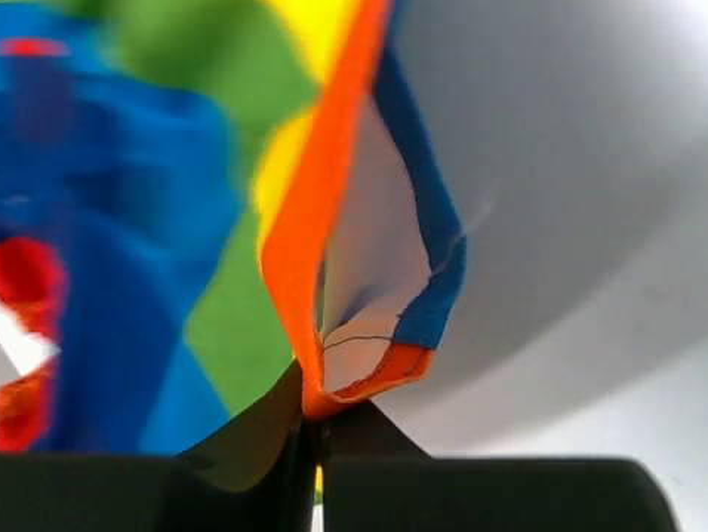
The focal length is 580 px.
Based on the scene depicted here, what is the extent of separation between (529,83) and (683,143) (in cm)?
6.1

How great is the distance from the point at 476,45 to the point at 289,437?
202mm

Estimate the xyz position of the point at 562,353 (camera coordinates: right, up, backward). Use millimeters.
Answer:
(92, -39, -254)

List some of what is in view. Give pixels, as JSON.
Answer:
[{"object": "orange leg hem", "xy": [406, 362]}]

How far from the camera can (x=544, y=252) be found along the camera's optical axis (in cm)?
24.6

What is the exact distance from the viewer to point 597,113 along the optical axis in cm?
21.7

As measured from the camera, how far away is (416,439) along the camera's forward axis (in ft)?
1.075

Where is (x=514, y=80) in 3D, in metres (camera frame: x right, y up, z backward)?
(0.064, 0.074, -0.234)

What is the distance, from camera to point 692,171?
0.203m

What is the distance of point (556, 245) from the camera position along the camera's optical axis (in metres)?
0.242

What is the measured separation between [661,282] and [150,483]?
0.228 metres

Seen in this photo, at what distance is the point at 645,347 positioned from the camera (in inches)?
9.06

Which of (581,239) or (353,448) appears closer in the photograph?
(353,448)

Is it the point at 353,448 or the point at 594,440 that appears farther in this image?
the point at 594,440

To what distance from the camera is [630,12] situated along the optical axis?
0.660 feet

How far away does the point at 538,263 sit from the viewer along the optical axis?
249 millimetres

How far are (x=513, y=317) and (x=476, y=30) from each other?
125mm

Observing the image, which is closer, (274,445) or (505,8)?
(274,445)
